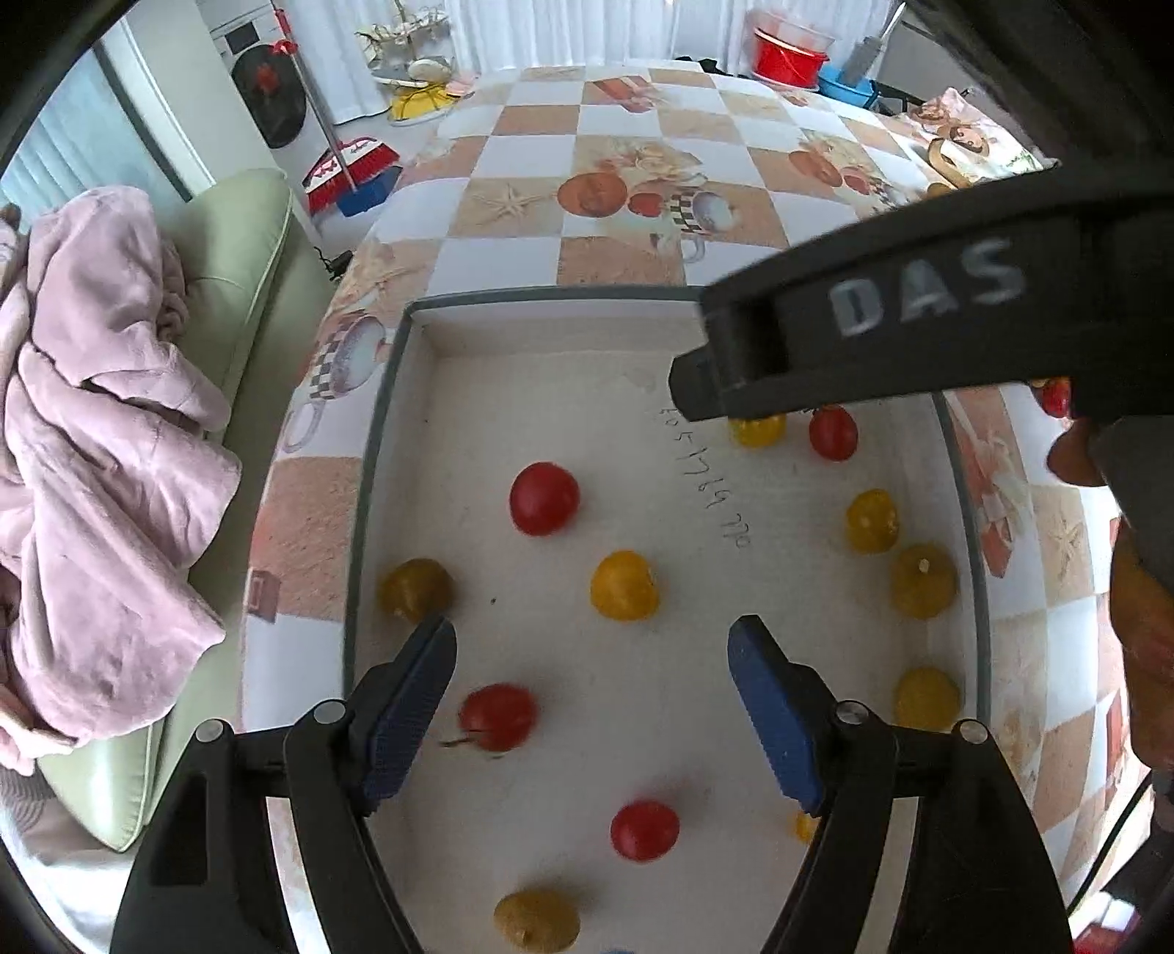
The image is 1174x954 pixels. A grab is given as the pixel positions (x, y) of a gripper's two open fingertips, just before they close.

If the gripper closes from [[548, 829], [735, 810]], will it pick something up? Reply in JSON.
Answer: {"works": true}

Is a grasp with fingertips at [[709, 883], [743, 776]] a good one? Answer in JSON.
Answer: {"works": false, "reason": "misses"}

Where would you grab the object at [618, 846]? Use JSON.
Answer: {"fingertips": [[580, 837], [707, 808]]}

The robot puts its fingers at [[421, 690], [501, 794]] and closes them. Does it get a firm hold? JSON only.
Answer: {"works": false, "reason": "slips"}

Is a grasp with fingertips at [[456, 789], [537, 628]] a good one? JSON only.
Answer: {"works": true}

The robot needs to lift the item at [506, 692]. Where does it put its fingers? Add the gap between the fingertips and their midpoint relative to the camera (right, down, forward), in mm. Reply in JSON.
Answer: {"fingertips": [[462, 662], [541, 770]], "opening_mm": 44, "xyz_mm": [-30, 70, 133]}

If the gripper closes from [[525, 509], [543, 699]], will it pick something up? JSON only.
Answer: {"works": false, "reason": "misses"}

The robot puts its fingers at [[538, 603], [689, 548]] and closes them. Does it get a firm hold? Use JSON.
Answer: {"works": true}

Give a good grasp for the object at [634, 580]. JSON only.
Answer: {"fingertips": [[562, 569], [688, 613]]}

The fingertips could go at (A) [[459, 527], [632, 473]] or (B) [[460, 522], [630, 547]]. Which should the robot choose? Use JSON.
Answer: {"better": "A", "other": "blocked"}

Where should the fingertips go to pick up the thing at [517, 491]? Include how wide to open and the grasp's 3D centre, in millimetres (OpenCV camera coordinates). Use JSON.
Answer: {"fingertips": [[484, 531], [610, 483]], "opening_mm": 46, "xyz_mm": [-15, 2, 154]}

